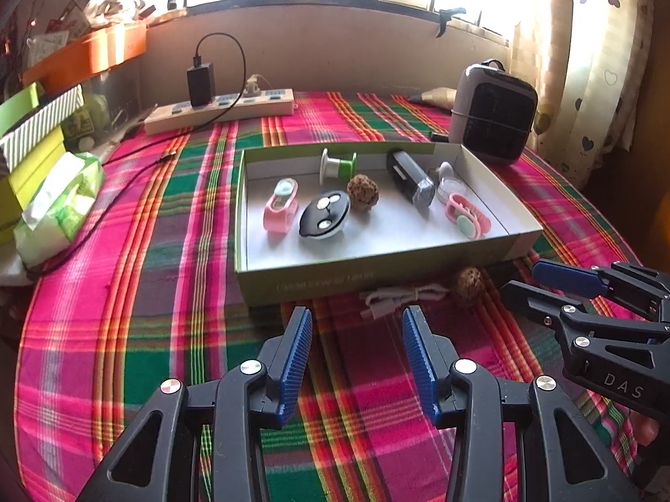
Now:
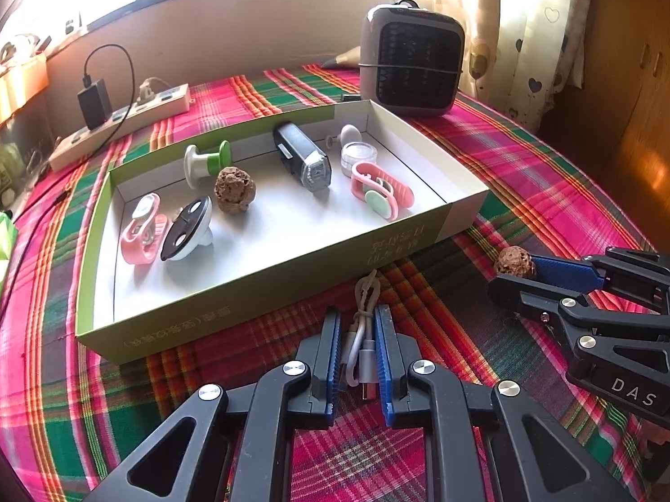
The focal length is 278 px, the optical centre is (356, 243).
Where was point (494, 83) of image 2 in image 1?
[552, 139]
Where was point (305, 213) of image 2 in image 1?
[413, 222]
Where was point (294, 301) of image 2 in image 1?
[409, 280]
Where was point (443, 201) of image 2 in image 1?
[508, 233]
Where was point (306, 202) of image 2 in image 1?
[413, 214]
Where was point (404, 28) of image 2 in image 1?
[493, 89]
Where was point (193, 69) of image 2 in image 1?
[293, 76]
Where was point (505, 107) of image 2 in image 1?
[558, 161]
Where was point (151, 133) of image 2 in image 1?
[260, 125]
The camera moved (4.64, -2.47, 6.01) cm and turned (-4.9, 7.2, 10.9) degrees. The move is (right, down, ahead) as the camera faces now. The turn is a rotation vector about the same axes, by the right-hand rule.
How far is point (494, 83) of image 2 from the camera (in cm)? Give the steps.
Same point in image 1: (552, 139)
Lens distortion: too large to triangulate
Estimated depth ≈ 66.1 cm
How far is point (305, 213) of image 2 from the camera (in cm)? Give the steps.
Same point in image 1: (413, 222)
Lens distortion: small
With the camera's turn undone = (413, 222) rotated by (4.9, -7.2, -10.9) degrees = (371, 191)
Disparity in x = 371 − 305 = 66 px
Pixels from centre = 371 − 356 = 15 px
Depth = (focal length × move right − pixels from centre × move ahead) ÷ disparity = (278 × 4.64 − 15 × 6.01) ÷ 66 = (1289.92 − 90.15) ÷ 66 = 1199.77 ÷ 66 = 18.2 cm
